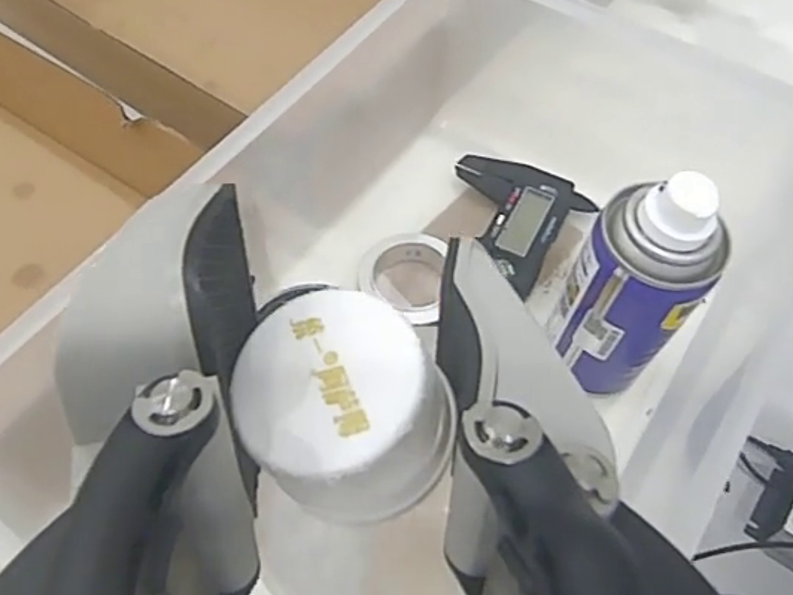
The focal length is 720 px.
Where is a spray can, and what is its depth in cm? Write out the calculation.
Pixel: (650, 260)
Endpoints: (589, 234), (686, 317)
Span in the image = √((686 − 589)² + (317 − 234)²) = 128 px
Real span ≈ 4.3 cm
Distance from the camera = focal length × real span / span in the image = 720 × 4.3 / 128 = 24.2 cm
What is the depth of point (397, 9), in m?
0.311
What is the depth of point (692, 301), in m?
0.235
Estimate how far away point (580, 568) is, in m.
0.075
